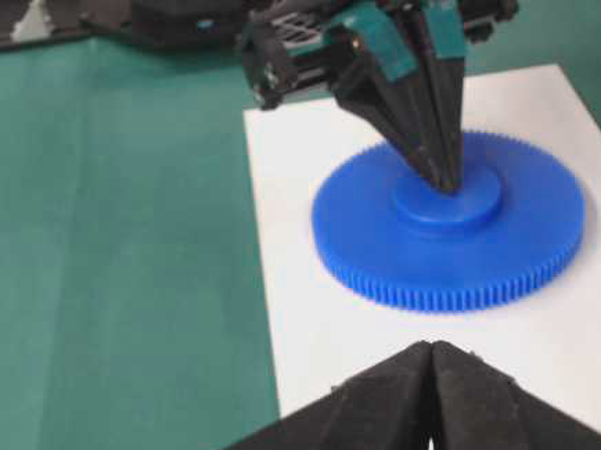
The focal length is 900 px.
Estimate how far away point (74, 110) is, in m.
0.640
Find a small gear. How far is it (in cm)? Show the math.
Pixel: (416, 248)
Edge pixels: (316, 243), (584, 204)
Apparent size = sqrt((584 - 316)**2 + (243 - 204)**2) = 271 px
True size ~ 14.9 cm
Depth = focal length * true size / apparent size = 900 * 14.9 / 271 = 49.5 cm
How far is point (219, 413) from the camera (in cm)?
42.9
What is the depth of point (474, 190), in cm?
49.0
